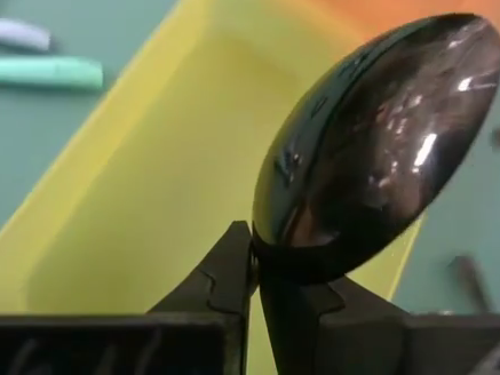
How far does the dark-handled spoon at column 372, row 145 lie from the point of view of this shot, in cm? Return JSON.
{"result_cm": 6.4}
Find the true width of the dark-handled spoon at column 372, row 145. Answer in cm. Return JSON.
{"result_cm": 3.2}
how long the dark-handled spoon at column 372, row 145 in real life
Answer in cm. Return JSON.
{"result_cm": 6.2}
